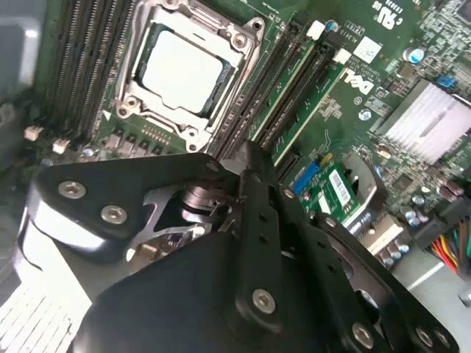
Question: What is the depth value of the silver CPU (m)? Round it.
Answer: 0.19 m.

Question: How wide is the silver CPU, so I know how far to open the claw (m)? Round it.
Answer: 0.04 m.

